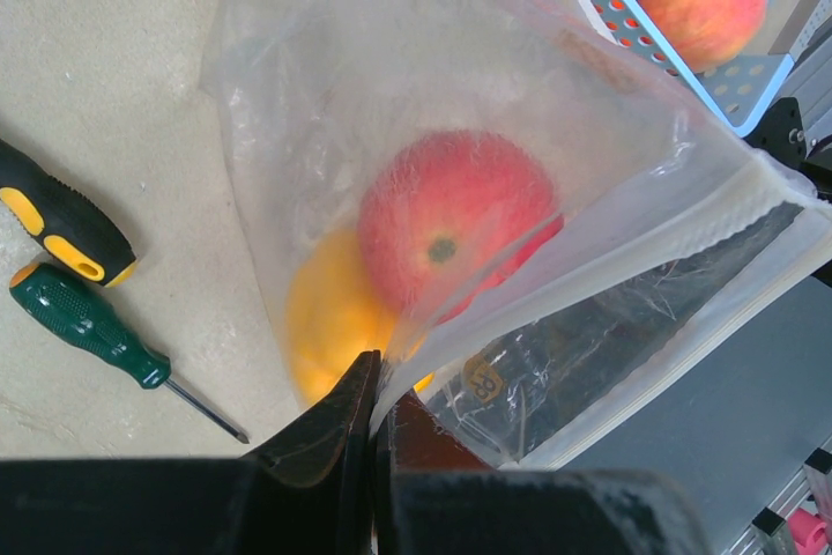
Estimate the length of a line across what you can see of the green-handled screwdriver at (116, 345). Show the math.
Actual size: about 15.8 cm
Opposite edges: (20, 271), (239, 441)
Size in the image = sqrt((239 - 20)^2 + (441 - 271)^2) = 277 px
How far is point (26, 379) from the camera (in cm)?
26.1
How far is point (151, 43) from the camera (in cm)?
24.3
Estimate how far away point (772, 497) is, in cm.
66.7
